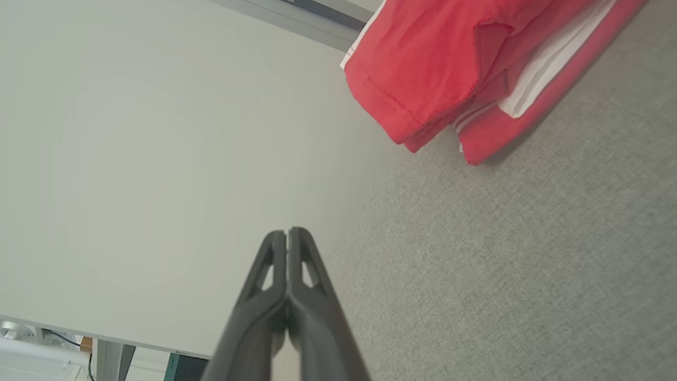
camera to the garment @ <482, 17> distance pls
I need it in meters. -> The camera is 0.209 m from the garment @ <482, 17>.
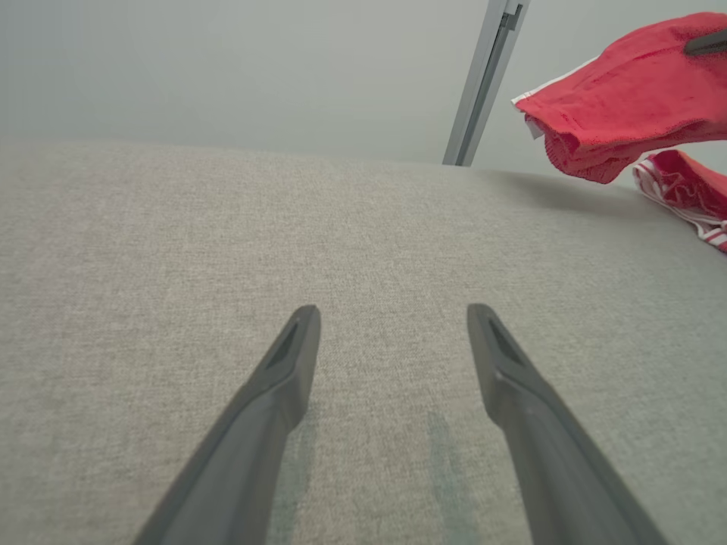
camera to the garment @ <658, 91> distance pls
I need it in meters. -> The camera is 0.248 m from the garment @ <658, 91>.
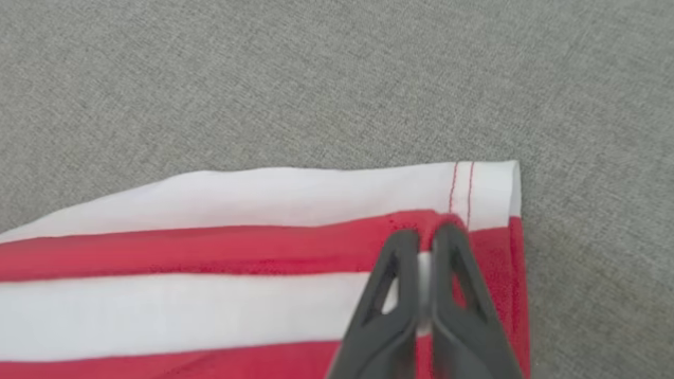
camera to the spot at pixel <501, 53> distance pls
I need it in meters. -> The camera is 0.170 m from the spot at pixel <501, 53>.
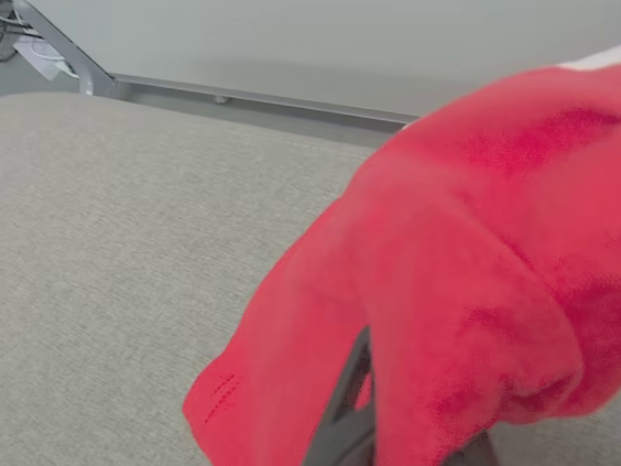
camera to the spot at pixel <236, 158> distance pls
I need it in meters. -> The camera is 0.358 m from the spot at pixel <236, 158>.
